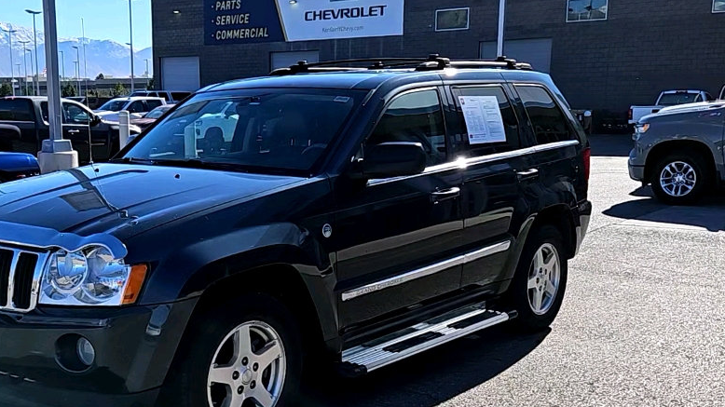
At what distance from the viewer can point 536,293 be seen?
240 inches

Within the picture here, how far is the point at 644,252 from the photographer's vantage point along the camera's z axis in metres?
9.16

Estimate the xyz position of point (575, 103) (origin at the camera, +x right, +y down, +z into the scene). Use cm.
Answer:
(840, -393, 3473)

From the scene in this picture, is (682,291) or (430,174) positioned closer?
(430,174)

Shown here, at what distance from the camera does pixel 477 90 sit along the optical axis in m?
5.66

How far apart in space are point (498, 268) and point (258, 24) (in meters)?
36.9

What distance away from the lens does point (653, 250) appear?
932 centimetres

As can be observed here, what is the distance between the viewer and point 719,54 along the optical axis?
3183cm

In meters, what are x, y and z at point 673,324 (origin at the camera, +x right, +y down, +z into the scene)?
(2.27, 0.90, 6.39)

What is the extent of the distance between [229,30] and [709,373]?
127 ft

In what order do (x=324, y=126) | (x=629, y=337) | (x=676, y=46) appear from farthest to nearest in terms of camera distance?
(x=676, y=46)
(x=629, y=337)
(x=324, y=126)

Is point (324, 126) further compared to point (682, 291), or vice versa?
point (682, 291)

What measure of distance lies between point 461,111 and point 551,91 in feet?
4.69

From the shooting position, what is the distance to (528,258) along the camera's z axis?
5911 millimetres

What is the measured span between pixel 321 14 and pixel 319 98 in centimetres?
3546

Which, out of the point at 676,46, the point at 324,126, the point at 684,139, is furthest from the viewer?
the point at 676,46

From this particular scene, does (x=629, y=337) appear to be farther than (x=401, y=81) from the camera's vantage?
Yes

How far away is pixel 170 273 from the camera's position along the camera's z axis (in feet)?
11.2

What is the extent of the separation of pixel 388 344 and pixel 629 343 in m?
2.17

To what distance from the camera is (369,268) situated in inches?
175

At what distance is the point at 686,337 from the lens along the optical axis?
239 inches

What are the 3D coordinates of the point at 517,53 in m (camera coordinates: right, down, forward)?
(6.29, -6.12, 35.70)

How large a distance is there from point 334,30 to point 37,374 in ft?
121
